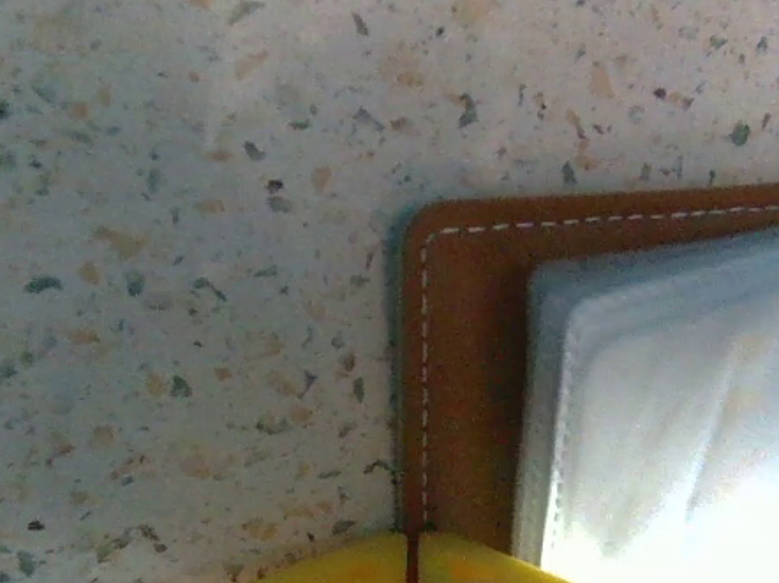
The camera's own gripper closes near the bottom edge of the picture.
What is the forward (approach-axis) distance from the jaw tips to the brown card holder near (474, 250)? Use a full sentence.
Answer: Along the gripper's pointing direction, the brown card holder near (474, 250) lies ahead of the fingertips by 1.1 centimeters.
